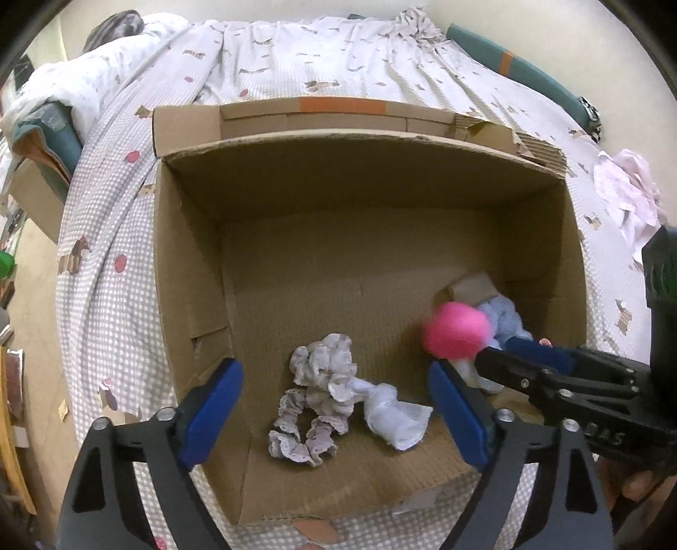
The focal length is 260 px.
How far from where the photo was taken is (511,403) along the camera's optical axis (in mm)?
166

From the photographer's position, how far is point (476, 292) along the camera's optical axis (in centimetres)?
20.5

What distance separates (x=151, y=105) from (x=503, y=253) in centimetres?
58.2

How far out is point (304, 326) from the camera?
197 mm

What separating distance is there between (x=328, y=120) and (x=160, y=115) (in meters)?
0.203

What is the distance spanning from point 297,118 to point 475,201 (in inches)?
7.88

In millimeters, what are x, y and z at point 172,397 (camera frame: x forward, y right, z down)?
(179, -141, 95)

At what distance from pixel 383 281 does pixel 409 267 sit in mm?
27

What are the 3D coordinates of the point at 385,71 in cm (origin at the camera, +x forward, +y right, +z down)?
(49.9, 13.1, -56.8)

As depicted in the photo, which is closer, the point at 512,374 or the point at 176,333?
the point at 176,333

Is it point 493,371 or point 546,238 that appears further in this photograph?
point 546,238

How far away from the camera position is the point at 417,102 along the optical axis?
42.3cm

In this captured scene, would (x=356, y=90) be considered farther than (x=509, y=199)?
Yes

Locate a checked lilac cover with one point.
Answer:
(105,236)

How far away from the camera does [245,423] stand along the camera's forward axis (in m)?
0.174

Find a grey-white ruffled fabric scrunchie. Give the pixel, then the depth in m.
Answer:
[323, 372], 0.175 m

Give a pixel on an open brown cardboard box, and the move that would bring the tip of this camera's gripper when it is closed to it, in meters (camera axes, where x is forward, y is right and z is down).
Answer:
(190, 262), offset (-0.010, -0.075, -0.048)

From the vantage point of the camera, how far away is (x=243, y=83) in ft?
1.359

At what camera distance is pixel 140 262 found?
0.725 feet

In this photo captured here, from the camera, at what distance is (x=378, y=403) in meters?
0.177
